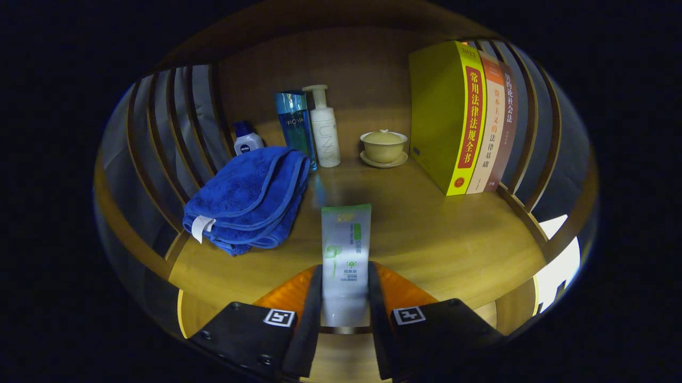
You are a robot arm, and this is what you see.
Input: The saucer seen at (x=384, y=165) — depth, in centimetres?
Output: 29.2 cm.
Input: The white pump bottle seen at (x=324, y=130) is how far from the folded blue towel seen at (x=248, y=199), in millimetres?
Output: 190 mm.
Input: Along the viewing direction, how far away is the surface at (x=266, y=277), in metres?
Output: 0.149 m.
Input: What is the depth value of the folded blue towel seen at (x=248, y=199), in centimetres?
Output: 16.9 cm.
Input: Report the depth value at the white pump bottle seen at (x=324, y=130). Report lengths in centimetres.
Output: 28.1 cm.
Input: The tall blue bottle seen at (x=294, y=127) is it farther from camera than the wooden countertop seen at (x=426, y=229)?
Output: Yes.
